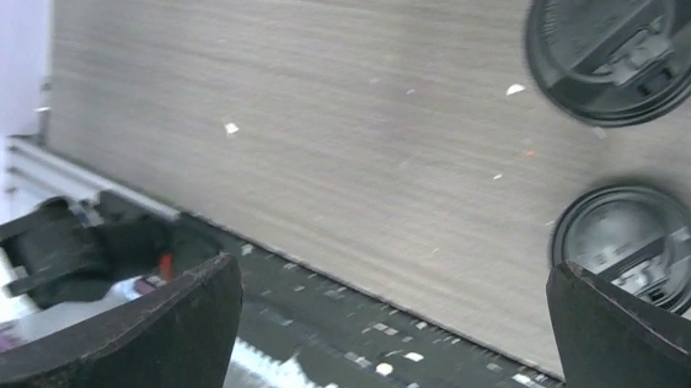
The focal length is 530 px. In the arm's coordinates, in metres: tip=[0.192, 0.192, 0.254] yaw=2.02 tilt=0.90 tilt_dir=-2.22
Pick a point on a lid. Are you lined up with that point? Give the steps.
Lid: at (626, 10)
Spot straight below the gripper: (577, 195)
Error right in the picture: about 0.041 m
Error up in the picture: about 0.096 m
Picture right, in the arm's axes = (cos(yaw), sin(yaw)) = (cos(2.02), sin(2.02)) = (-0.434, 0.901)
Picture up, in the arm's axes = (-sin(yaw), cos(yaw)) = (-0.901, -0.434)
Move = error right * picture right + error up * picture up = 0.041 * (-0.434, 0.901) + 0.096 * (-0.901, -0.434) = (-0.104, -0.005) m
New position = tip + move = (0.192, 0.192) + (-0.104, -0.005) = (0.088, 0.187) m
Length of the move = sqrt((-0.104)^2 + (-0.005)^2) = 0.104 m
Lined up (within 0.02 m)? 0.104 >= 0.02, so no
